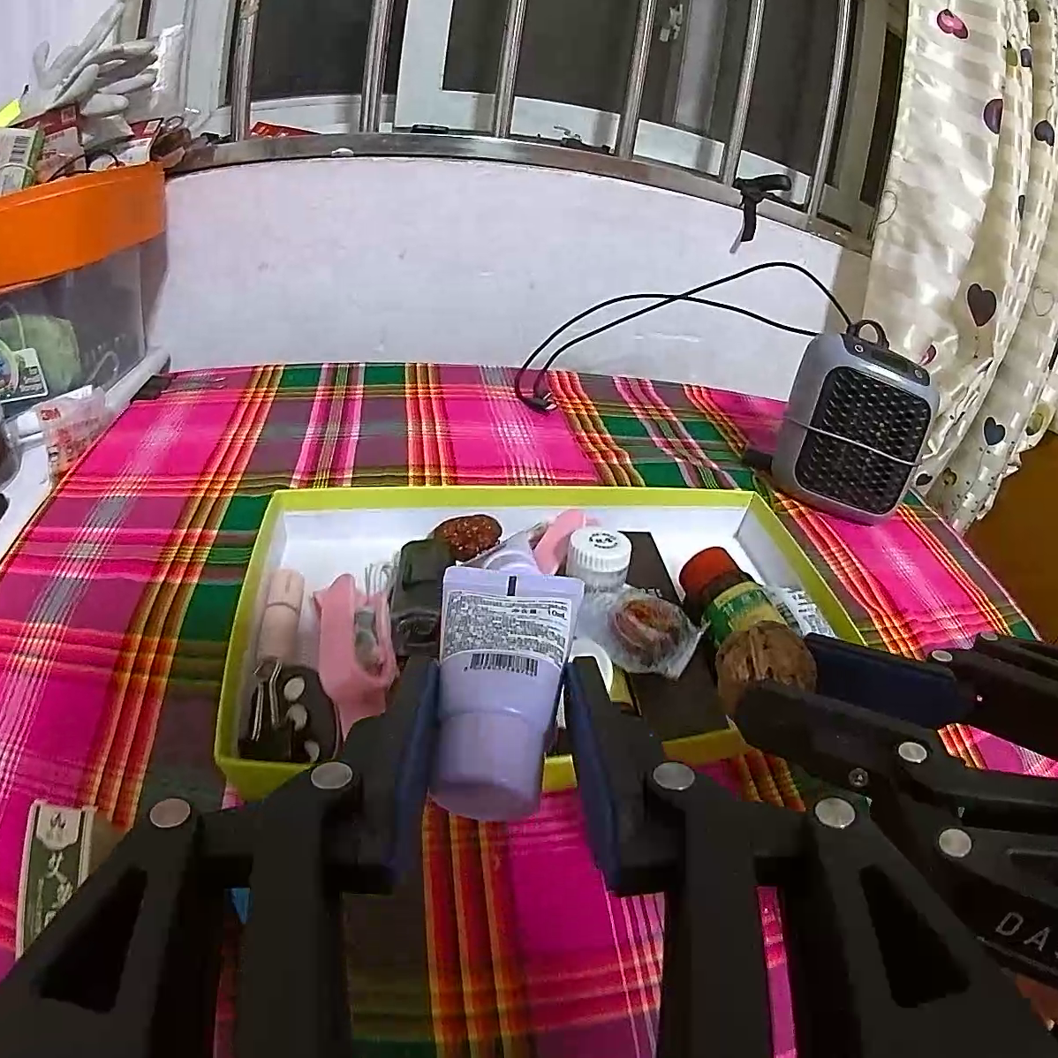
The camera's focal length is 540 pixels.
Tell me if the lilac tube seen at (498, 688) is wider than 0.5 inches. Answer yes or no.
Yes.
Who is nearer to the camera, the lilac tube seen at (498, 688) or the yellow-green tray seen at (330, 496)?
The lilac tube.
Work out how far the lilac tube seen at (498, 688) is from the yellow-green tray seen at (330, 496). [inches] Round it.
7 inches.
